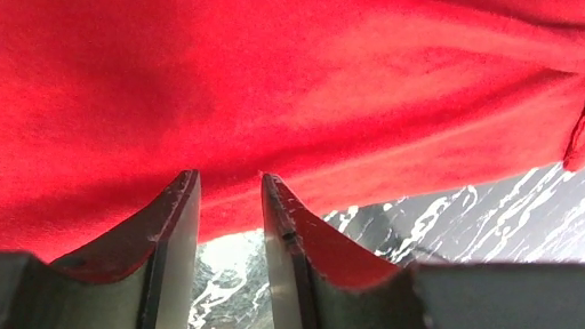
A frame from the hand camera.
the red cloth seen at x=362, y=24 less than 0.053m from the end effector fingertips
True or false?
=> false
